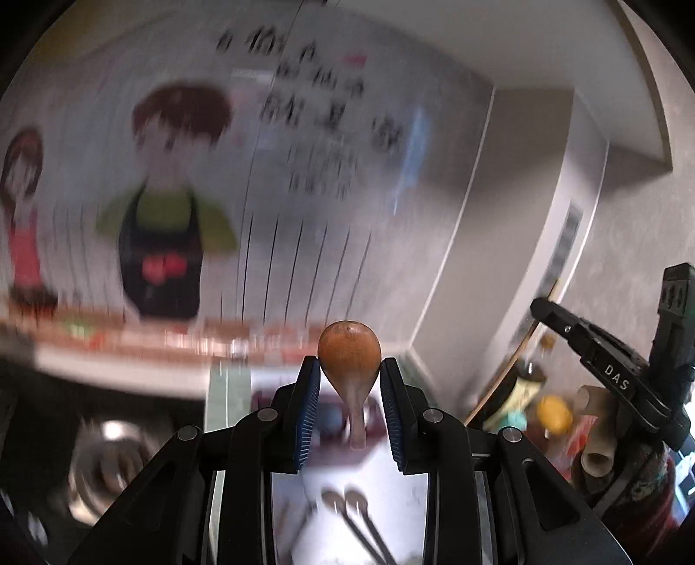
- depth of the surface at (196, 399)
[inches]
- 15.8 inches
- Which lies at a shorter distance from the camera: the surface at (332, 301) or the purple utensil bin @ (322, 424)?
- The purple utensil bin @ (322, 424)
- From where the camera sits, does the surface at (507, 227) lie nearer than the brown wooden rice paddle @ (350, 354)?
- No
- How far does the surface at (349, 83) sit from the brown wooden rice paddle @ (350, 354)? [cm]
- 39.9 centimeters
